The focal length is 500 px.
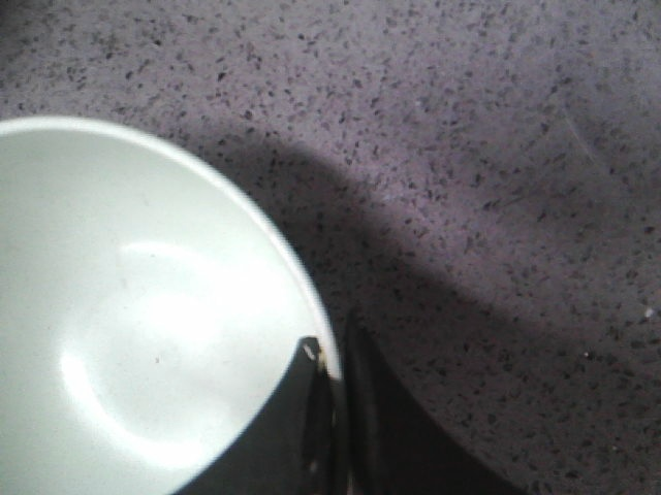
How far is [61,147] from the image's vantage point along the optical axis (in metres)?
0.121

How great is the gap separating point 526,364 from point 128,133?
12.0 centimetres

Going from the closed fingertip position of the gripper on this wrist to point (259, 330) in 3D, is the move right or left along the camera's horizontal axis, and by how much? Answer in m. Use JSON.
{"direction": "left", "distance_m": 0.022}

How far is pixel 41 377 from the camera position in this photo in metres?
0.157

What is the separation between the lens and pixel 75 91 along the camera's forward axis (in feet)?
0.565

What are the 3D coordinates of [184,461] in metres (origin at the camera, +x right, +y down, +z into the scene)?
(-0.045, 0.067, 0.153)

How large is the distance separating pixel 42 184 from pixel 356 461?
4.12 inches

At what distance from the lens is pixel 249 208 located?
0.347 feet

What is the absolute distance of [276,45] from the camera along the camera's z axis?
0.528 ft

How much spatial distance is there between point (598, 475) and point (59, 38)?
216 millimetres

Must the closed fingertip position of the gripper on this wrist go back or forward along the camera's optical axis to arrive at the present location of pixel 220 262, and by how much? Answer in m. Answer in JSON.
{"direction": "forward", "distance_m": 0.028}

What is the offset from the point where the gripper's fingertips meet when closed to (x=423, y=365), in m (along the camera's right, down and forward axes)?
(0.026, 0.006, 0.032)

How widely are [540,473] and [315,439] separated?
94 millimetres

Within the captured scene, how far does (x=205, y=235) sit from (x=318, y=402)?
70 millimetres

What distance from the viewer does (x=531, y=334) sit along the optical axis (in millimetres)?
144

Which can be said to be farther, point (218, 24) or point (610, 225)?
point (218, 24)

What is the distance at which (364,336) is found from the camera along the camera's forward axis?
112 mm

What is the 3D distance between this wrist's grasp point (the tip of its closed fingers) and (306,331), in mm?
16

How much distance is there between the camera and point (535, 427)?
0.143 m

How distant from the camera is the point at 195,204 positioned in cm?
13.1

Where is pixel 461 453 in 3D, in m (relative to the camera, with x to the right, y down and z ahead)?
(0.017, 0.030, 0.070)

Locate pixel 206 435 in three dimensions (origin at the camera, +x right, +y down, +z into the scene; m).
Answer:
(-0.038, 0.060, 0.153)

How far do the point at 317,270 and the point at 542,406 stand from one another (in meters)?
0.075
